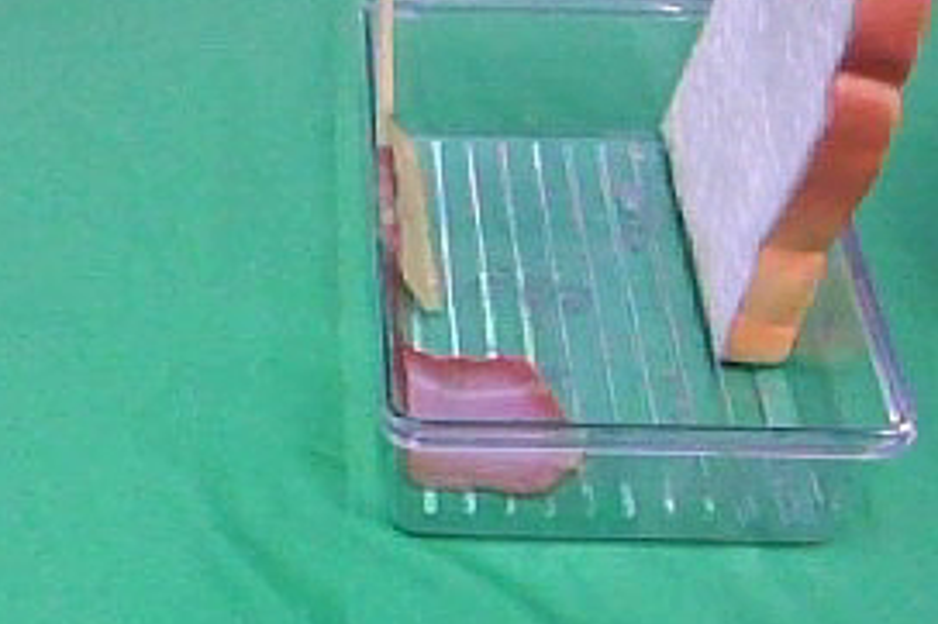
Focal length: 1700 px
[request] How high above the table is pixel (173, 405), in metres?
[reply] It's 0.000 m up.
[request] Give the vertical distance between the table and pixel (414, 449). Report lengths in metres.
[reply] It's 0.027 m up.
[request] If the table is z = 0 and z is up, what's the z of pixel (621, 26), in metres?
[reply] It's 0.037 m up.
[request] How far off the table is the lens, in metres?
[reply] The camera is at 0.360 m.
